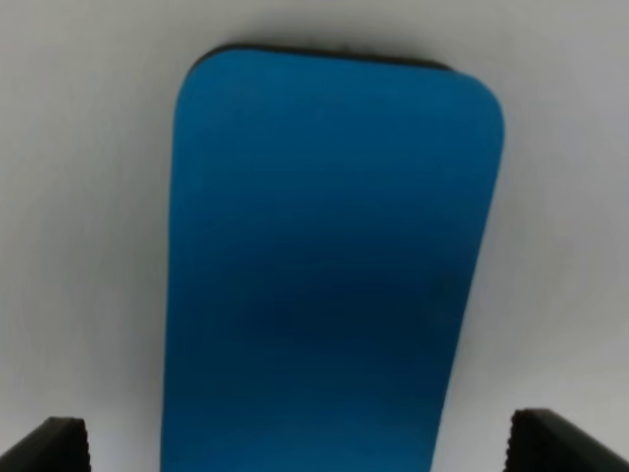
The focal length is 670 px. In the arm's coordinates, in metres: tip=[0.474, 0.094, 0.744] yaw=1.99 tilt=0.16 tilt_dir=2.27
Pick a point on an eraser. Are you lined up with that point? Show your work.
Eraser: pixel (324, 289)
Going straight down, the gripper lands at: (290, 412)
Gap right in the picture ≈ 0.006 m
Gap up in the picture ≈ 0.026 m
Picture right, in the arm's axes = (cos(yaw), sin(yaw)) = (cos(1.99), sin(1.99)) = (-0.407, 0.913)
Picture up, in the arm's axes = (-sin(yaw), cos(yaw)) = (-0.913, -0.407)
Move = gap right × picture right + gap up × picture up = 0.006 × (-0.407, 0.913) + 0.026 × (-0.913, -0.407) = (-0.026, -0.005) m
Target = tip + move = (0.474, 0.094) + (-0.026, -0.005) = (0.448, 0.089) m
Length of the move = √((-0.026)² + (-0.005)²) = 0.026 m
Lined up (within 0.02 m)? 0.026 ≥ 0.02, so no
